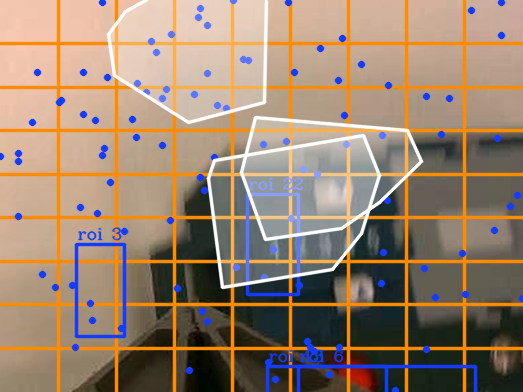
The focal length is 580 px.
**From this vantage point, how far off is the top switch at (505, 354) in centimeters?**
The top switch at (505, 354) sits 37.4 cm from the camera.

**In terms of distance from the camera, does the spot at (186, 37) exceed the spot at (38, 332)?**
Yes.

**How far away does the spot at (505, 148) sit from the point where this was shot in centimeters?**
The spot at (505, 148) is at a depth of 40.6 cm.

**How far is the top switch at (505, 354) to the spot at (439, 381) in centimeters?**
The real-world distance between the top switch at (505, 354) and the spot at (439, 381) is approximately 4.8 cm.

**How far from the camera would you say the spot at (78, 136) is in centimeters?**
The distance between the camera and the spot at (78, 136) comes out to 38.9 cm.

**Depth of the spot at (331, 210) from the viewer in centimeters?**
In this image, the depth of the spot at (331, 210) is roughly 35.7 cm.

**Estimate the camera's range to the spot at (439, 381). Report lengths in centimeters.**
The distance from the camera to the spot at (439, 381) is 35.6 cm.

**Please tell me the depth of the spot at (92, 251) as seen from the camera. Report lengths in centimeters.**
The estimated depth of the spot at (92, 251) from the camera is 37.9 cm.

